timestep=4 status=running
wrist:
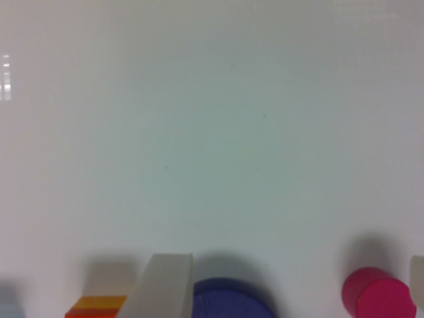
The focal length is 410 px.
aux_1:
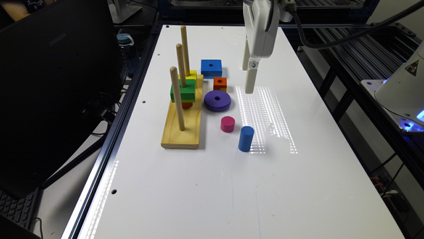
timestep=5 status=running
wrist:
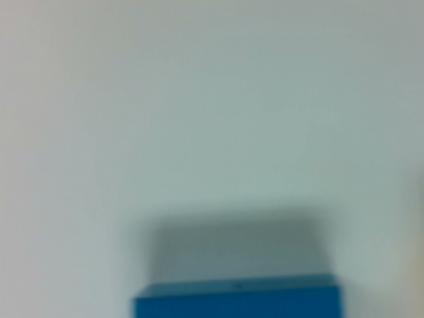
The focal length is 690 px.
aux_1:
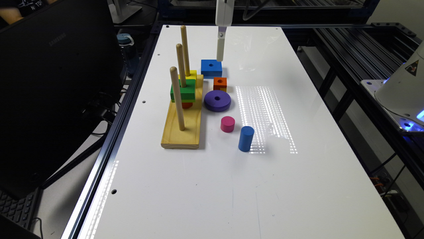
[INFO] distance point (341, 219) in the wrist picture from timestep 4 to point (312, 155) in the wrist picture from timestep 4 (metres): 0.043
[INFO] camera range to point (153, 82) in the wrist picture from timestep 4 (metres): 0.254
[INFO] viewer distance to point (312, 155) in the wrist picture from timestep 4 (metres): 0.253
